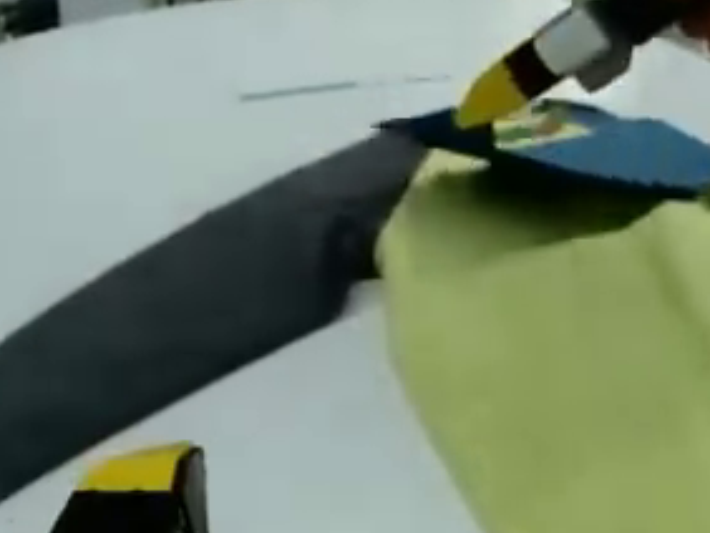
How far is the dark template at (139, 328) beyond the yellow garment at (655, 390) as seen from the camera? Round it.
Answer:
~0.05 metres.
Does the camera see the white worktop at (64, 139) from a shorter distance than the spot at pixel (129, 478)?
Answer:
No.
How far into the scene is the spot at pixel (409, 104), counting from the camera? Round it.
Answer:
~0.49 metres.
